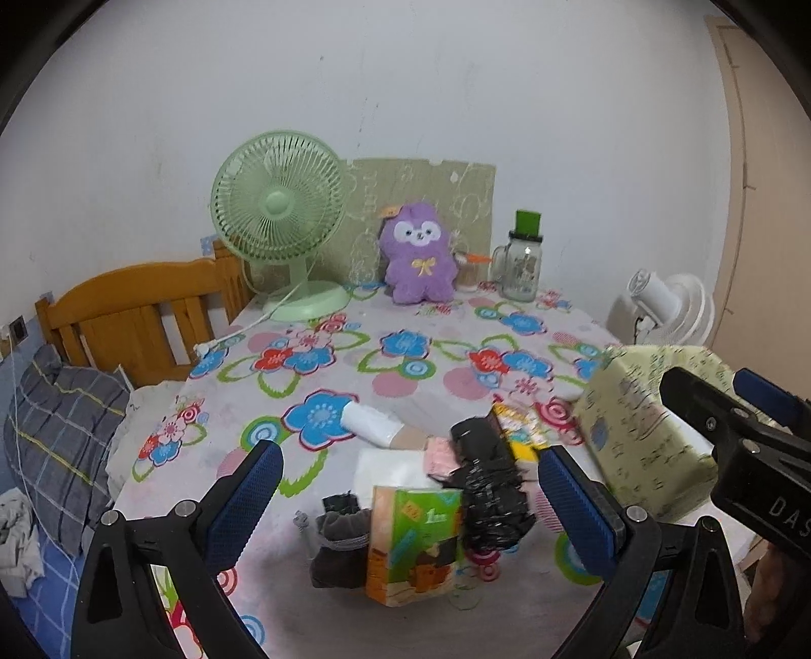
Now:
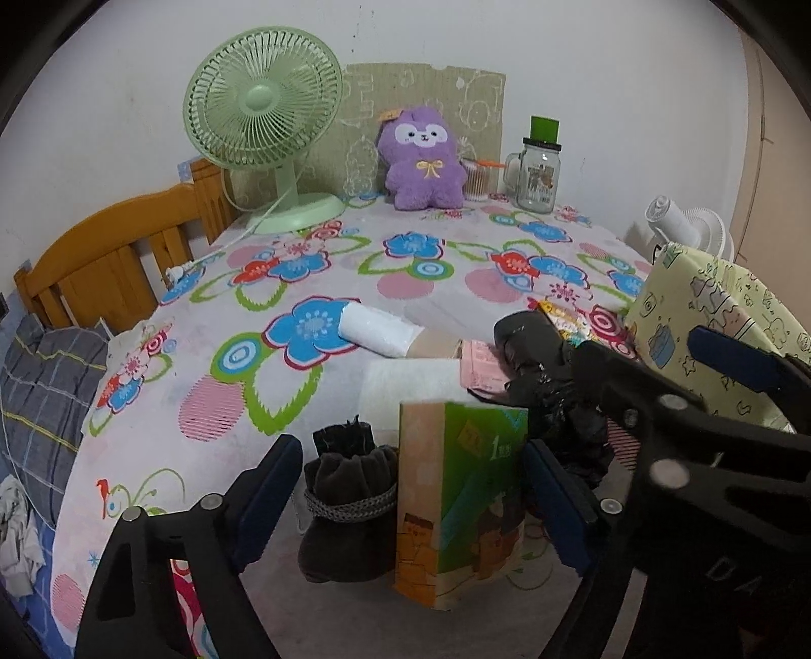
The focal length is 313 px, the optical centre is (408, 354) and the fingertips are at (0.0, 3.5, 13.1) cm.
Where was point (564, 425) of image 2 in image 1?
[491, 500]
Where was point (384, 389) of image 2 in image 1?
[370, 471]
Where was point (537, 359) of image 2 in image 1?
[475, 455]
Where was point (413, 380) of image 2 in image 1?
[390, 466]
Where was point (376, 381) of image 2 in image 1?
[365, 465]
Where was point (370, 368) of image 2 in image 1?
[362, 455]
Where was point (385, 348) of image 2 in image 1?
[374, 439]
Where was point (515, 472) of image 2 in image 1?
[452, 530]
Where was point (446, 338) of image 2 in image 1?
[419, 433]
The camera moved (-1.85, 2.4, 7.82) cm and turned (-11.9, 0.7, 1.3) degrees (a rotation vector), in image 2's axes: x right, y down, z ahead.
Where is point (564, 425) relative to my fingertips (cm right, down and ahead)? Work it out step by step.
In image 1: (491, 500)
Lens distortion: too large to triangulate
Estimated depth ≈ 13.1 cm
Right of the camera ≈ 7.3 cm
Down from the camera ≈ 3.3 cm
From the fingertips = (right, down, depth) - fingertips = (7.3, 3.3, 13.1) - (0.0, 3.5, 13.1) = (7.3, -0.2, 0.0) cm
If I closed now, would that point be between the fingertips? no
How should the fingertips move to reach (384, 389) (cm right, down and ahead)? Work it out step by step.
In image 1: (370, 471)
Lens distortion: too large to triangulate
Estimated depth ≈ 17.0 cm
Right of the camera = (x - centre x) * depth / focal length = (384 - 408) * 17.0 / 313 = -1.3 cm
Down from the camera = (y - centre y) * depth / focal length = (389 - 354) * 17.0 / 313 = 1.9 cm
From the fingertips = (right, down, depth) - fingertips = (-1.3, 1.9, 17.0) - (0.0, 3.5, 13.1) = (-1.3, -1.6, 3.9) cm
If I closed now, would that point be between the fingertips? no
